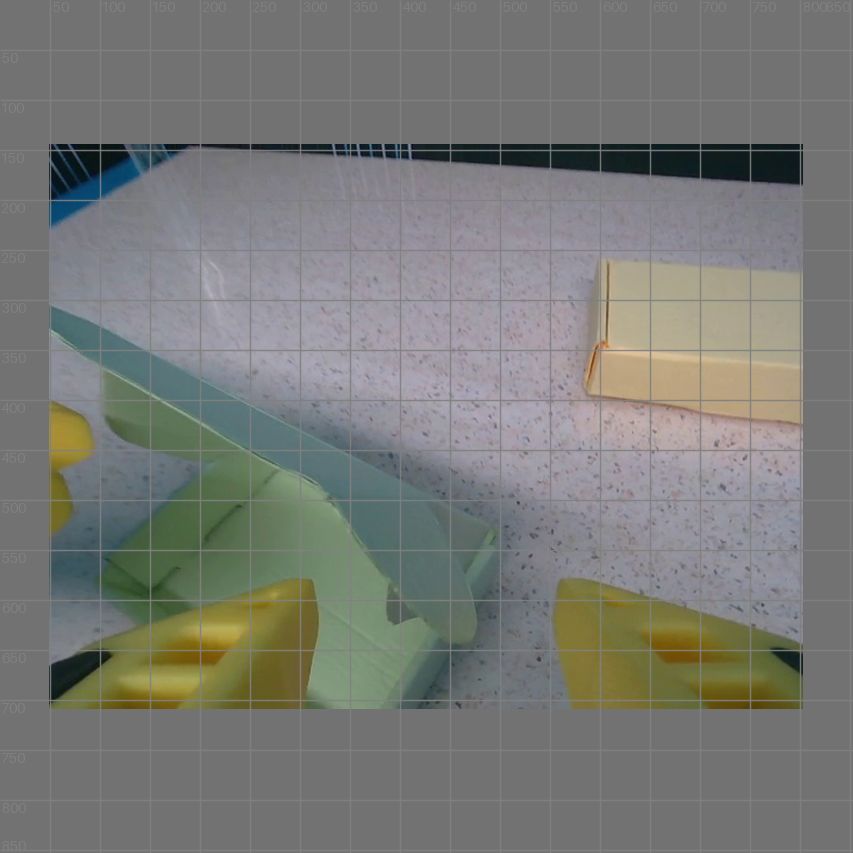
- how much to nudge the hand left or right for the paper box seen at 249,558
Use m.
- left 0.098 m
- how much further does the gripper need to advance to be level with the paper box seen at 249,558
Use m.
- 0.123 m
